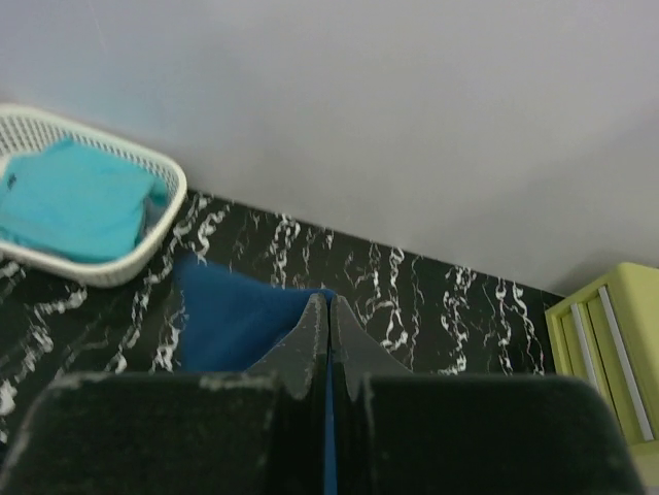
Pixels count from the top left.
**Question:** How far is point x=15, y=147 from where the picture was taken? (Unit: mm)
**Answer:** It's roughly 662 millimeters from the lens.

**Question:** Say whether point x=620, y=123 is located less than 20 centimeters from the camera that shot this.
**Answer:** no

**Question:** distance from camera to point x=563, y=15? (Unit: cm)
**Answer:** Approximately 43.3 centimeters.

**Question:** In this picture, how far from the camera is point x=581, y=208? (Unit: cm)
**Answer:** It's 63.6 centimeters away.

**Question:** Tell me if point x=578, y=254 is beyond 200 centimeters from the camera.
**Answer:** no

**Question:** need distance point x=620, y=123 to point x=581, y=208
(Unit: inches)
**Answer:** That's roughly 6.2 inches.

